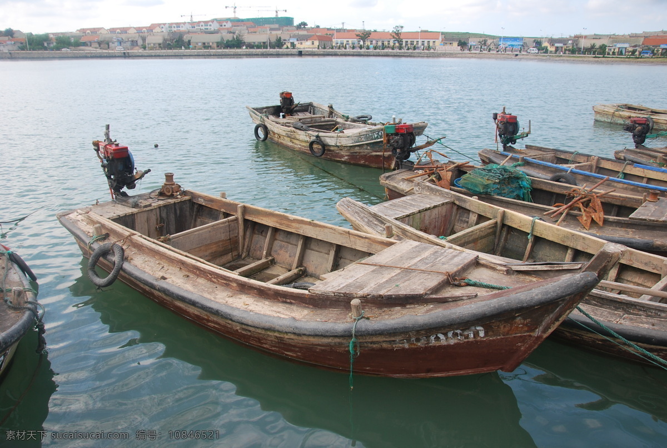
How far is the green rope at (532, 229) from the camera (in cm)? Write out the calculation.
Edges: (537, 216), (527, 238)
Actual span: about 39.3 cm
Apparent span = sqrt((537 - 527)^2 + (238 - 216)^2) = 24 px
Focal length: about 440 px
Depth = focal length * actual span / apparent span = 440 * 39.3 / 24 = 720.5 cm
